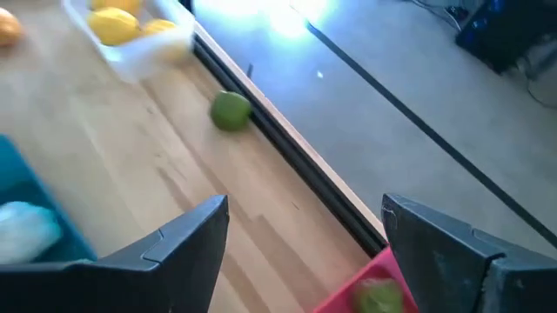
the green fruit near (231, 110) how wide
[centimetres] 5.0 centimetres
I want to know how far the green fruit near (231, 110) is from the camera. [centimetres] 35.4 centimetres
